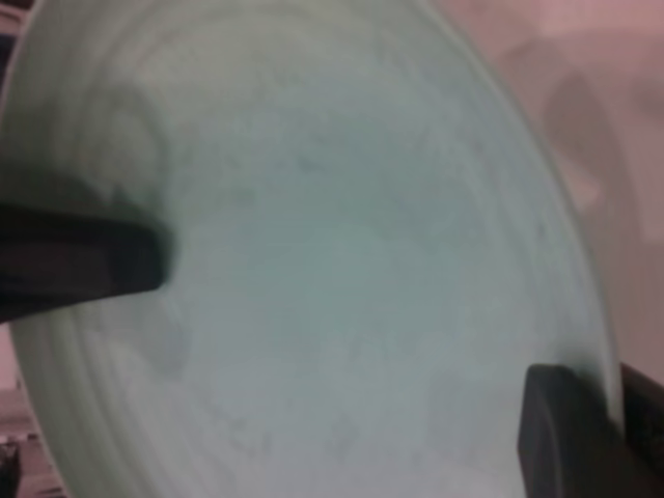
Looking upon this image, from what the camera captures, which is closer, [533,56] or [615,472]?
[615,472]

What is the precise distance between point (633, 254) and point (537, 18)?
3.54 inches

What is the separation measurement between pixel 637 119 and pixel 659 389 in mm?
100

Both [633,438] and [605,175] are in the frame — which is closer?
[633,438]

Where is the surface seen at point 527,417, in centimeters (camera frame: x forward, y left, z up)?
(11.4, -3.6, -2.9)

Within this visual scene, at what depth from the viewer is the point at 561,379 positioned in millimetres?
115

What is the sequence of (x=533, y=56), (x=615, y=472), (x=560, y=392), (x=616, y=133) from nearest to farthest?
(x=615, y=472) < (x=560, y=392) < (x=616, y=133) < (x=533, y=56)

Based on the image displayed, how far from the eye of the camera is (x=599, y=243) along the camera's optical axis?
19.2 centimetres

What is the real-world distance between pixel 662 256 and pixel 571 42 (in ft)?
0.252

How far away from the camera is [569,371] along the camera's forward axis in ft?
0.395

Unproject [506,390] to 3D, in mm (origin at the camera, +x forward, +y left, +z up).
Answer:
(135, -38, -29)

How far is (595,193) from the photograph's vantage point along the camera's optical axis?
194 mm

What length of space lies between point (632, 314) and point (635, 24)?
86 mm

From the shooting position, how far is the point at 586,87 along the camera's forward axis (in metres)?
0.199

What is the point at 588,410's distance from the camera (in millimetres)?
105

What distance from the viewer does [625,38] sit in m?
0.190

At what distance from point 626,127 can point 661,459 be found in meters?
0.113

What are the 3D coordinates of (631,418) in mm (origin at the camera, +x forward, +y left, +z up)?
(114, -55, -30)

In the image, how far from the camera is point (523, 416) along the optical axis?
11.7cm

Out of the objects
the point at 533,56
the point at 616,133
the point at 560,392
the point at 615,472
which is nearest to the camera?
the point at 615,472

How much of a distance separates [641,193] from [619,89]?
0.033 metres

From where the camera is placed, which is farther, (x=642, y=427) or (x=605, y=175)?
(x=605, y=175)

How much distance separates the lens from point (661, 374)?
17.2cm
